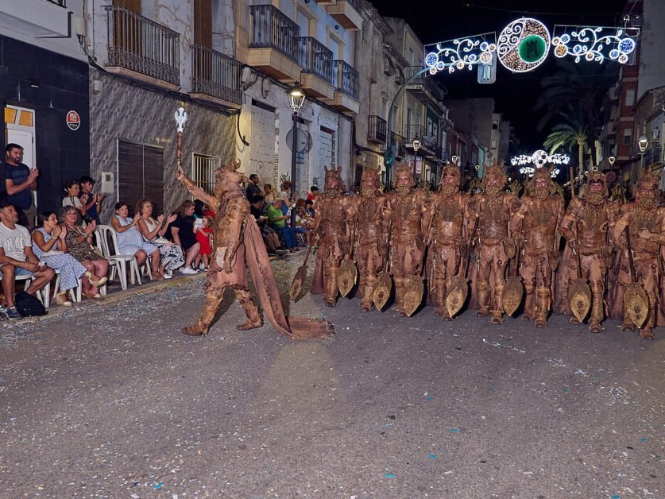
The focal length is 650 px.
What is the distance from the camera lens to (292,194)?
1883 centimetres

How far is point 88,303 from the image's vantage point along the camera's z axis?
28.3ft

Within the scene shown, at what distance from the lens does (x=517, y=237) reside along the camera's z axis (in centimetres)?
830

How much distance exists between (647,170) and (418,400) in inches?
185

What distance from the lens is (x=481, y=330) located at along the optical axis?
776 cm

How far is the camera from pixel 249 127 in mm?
19150

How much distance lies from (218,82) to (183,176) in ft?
36.5

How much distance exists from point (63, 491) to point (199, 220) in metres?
9.09

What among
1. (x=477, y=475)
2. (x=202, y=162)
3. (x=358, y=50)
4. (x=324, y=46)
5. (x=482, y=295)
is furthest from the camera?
(x=358, y=50)

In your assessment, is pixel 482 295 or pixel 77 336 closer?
pixel 77 336

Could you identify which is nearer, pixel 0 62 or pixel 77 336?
pixel 77 336

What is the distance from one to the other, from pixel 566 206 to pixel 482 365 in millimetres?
3392

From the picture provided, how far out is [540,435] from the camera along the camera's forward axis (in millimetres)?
4488

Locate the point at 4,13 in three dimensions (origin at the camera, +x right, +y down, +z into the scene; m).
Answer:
(-5.15, -3.69, 9.97)

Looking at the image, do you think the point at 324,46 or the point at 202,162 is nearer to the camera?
the point at 202,162

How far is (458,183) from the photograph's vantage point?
8691mm

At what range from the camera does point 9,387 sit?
511 cm

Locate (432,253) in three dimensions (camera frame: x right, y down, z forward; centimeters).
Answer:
(135, 5, 875)

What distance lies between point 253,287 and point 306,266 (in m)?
1.32

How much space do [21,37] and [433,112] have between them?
41828 millimetres

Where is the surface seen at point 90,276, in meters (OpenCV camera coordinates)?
(-3.42, 0.38, 9.00)

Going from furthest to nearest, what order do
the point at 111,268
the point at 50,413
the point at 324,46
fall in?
the point at 324,46, the point at 111,268, the point at 50,413

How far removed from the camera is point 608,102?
5783cm
